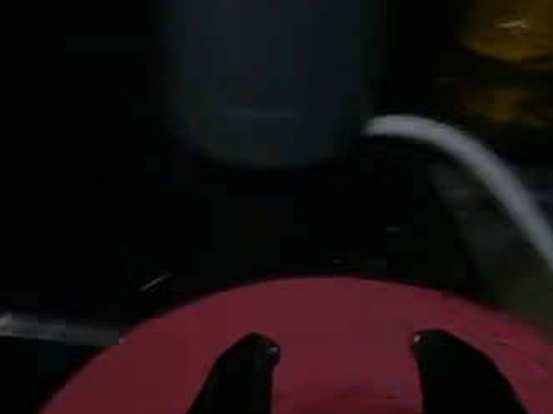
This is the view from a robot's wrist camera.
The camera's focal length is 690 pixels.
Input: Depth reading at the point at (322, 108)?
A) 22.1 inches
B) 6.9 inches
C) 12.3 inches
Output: C)
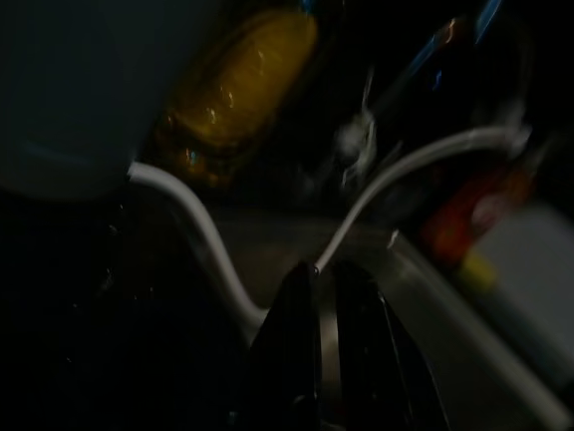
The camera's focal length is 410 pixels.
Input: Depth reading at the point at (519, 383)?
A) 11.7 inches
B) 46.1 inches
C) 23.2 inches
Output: C)
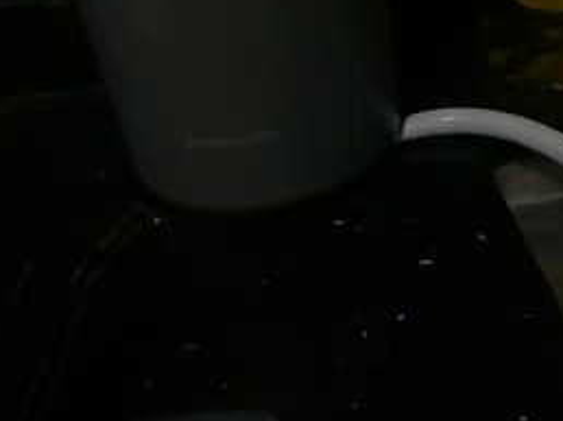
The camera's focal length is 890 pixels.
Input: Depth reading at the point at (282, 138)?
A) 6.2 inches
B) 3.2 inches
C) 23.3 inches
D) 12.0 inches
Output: D)
